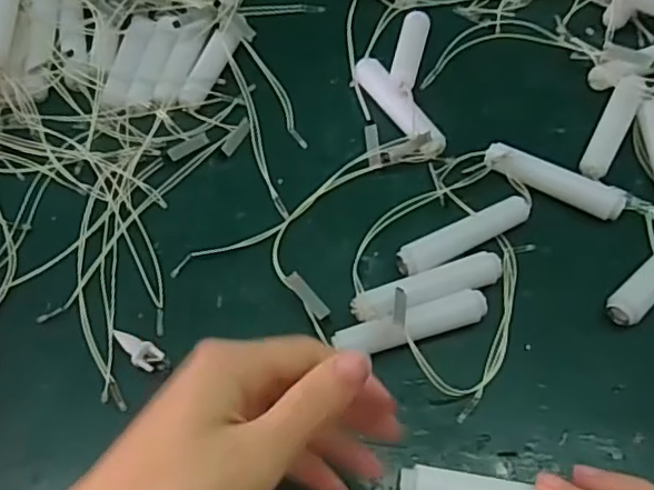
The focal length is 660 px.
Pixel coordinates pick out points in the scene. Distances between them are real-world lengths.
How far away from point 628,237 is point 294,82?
0.251 meters

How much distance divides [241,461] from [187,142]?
277 mm

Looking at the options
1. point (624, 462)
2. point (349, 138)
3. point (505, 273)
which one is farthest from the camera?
point (349, 138)

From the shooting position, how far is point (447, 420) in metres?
0.355

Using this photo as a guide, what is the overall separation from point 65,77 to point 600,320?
38.9 cm

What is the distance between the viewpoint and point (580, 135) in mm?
462

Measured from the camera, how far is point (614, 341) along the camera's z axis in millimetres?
386

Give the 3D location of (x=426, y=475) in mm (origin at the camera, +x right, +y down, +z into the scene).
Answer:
(36, 85, 240)

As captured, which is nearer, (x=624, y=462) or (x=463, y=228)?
(x=624, y=462)

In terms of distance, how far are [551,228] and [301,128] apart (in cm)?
18.0

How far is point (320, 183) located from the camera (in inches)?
17.28

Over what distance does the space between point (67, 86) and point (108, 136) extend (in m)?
0.051

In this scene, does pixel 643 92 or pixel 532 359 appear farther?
pixel 643 92

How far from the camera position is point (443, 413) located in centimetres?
35.7

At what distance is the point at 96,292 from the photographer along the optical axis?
1.286 ft

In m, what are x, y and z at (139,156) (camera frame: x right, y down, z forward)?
(-0.125, -0.059, 0.435)

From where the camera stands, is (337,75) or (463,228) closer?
(463,228)

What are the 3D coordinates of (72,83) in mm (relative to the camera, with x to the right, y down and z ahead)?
(-179, -113, 462)

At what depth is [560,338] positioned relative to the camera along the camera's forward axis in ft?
1.258

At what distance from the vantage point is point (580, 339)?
0.385 meters

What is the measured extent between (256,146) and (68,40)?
0.169 meters

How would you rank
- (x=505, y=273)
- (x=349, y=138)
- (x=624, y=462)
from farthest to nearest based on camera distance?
1. (x=349, y=138)
2. (x=505, y=273)
3. (x=624, y=462)

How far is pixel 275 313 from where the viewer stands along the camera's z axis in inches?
15.23
